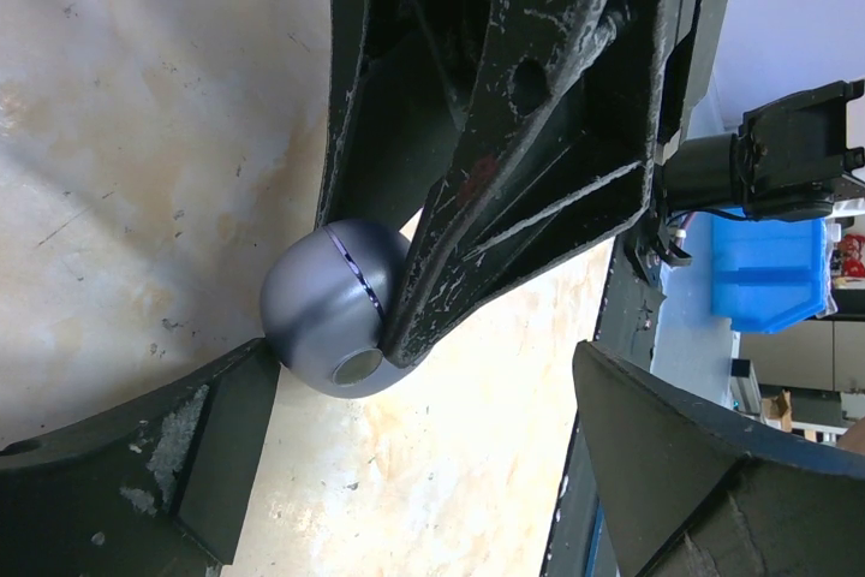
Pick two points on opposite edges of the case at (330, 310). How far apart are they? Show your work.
Real size: about 3.2 cm
Endpoints: (261, 315), (388, 306)
Size in pixels = sqrt((388 - 261)^2 + (315 - 306)^2) = 127 px
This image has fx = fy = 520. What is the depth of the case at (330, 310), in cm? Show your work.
Distance = focal length * real size / size in pixels = 520 * 3.2 / 127 = 13.1 cm
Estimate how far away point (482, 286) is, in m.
0.14
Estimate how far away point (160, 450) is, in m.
0.09
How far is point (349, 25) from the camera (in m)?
0.12
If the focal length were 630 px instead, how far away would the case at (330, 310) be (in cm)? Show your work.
Distance = focal length * real size / size in pixels = 630 * 3.2 / 127 = 15.9 cm
